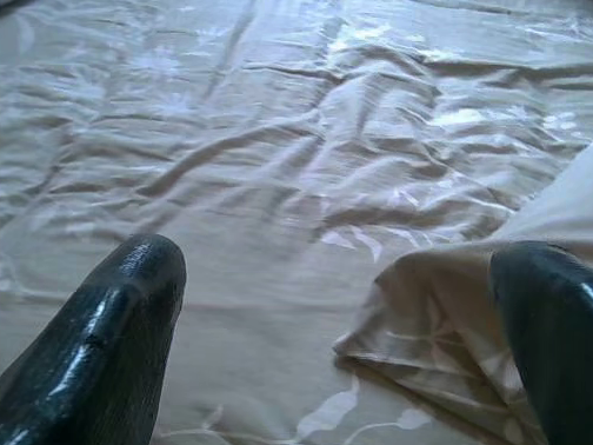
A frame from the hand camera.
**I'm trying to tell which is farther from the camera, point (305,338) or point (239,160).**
Point (239,160).

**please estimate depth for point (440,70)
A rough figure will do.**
Around 683 mm.

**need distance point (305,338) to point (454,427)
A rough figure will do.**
Around 135 mm.

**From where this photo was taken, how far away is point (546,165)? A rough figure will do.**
Around 553 mm.

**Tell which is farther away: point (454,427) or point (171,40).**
Point (171,40).

